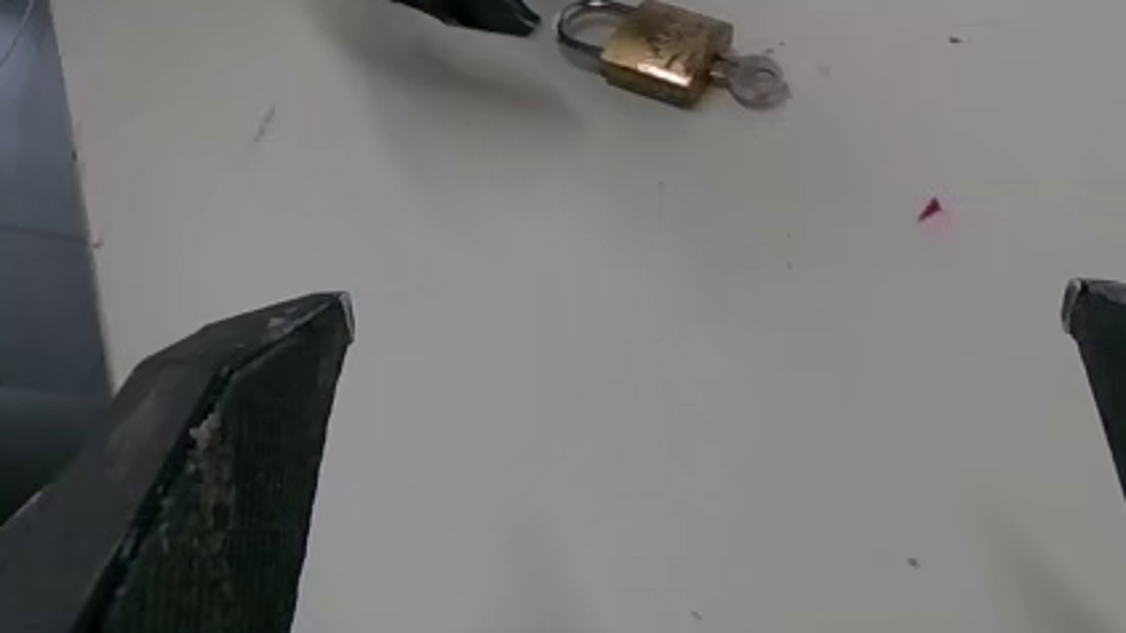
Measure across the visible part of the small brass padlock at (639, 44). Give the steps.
Real span ≈ 5.8 cm
Opposite edges: (558, 20), (785, 88)
Apparent span = √((785 − 558)² + (88 − 20)²) = 237 px
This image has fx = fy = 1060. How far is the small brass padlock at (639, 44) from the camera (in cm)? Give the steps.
Depth = focal length × real span ÷ apparent span = 1060 × 5.8 ÷ 237 = 25.9 cm
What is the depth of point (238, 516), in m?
0.07
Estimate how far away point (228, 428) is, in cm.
7.3
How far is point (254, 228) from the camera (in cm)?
22.7
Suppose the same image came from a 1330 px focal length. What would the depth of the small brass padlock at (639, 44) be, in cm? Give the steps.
Depth = focal length × real span ÷ apparent span = 1330 × 5.8 ÷ 237 = 32.5 cm
